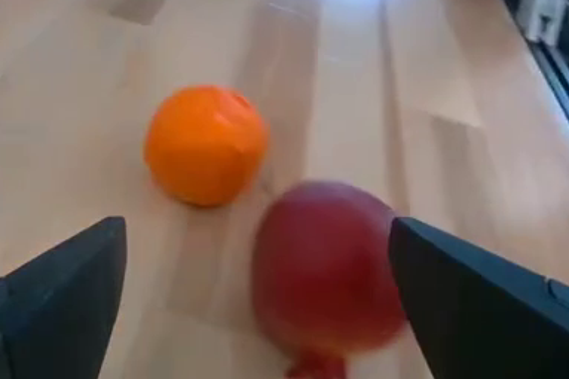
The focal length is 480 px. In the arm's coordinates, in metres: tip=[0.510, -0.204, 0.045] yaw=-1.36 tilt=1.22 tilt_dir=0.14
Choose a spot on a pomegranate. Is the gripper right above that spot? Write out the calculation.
Pomegranate: pixel (329, 265)
Going straight down, the gripper lands at: (229, 343)
Error right in the picture: about 0.018 m
Error up in the picture: about 0.001 m
Picture right, in the arm's axes = (cos(yaw), sin(yaw)) = (cos(-1.36), sin(-1.36)) = (0.209, -0.978)
Picture up, in the arm's axes = (-sin(yaw), cos(yaw)) = (0.978, 0.209)
Move = error right * picture right + error up * picture up = 0.018 * (0.209, -0.978) + 0.001 * (0.978, 0.209) = (0.005, -0.017) m
Goal = tip + move = (0.510, -0.204) + (0.005, -0.017) = (0.515, -0.221) m
Length of the move = sqrt(0.005^2 + (-0.017)^2) = 0.018 m
Lined up (within 0.02 m)? 0.018 < 0.02, so yes
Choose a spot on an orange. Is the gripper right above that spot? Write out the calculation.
Orange: pixel (207, 146)
Going straight down, the gripper lands at: (229, 343)
Error right in the picture: about -0.013 m
Error up in the picture: about 0.051 m
Picture right, in the arm's axes = (cos(yaw), sin(yaw)) = (cos(-1.36), sin(-1.36)) = (0.209, -0.978)
Picture up, in the arm's axes = (-sin(yaw), cos(yaw)) = (0.978, 0.209)
Move = error right * picture right + error up * picture up = -0.013 * (0.209, -0.978) + 0.051 * (0.978, 0.209) = (0.047, 0.023) m
Goal = tip + move = (0.510, -0.204) + (0.047, 0.023) = (0.557, -0.181) m
Length of the move = sqrt(0.047^2 + 0.023^2) = 0.052 m
Lined up (within 0.02 m)? 0.052 >= 0.02, so no
